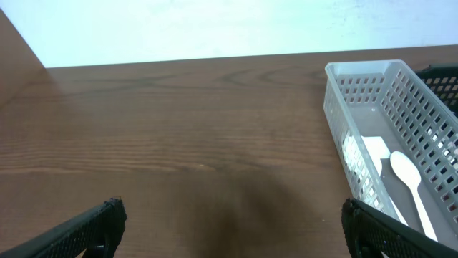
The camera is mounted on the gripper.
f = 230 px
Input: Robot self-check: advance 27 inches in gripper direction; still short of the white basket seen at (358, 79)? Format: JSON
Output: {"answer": false}
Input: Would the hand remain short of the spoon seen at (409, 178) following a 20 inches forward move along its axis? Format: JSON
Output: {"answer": false}
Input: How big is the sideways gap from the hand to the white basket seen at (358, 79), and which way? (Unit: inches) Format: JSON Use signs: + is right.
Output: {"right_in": 8.6}
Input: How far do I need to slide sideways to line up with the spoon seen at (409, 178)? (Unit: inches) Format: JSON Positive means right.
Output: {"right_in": 9.8}
